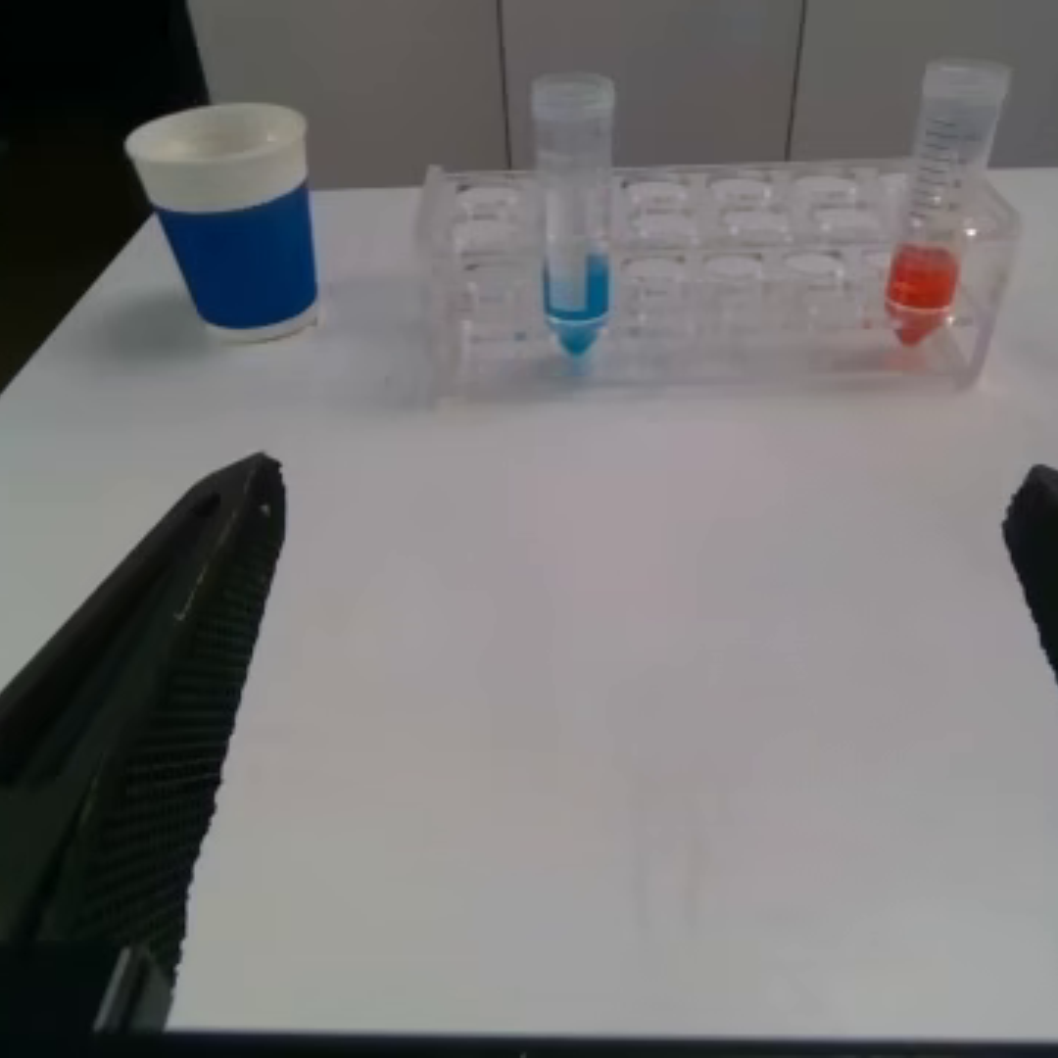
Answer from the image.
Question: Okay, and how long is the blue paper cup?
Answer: About 108 millimeters.

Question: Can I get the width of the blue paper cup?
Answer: About 64 millimeters.

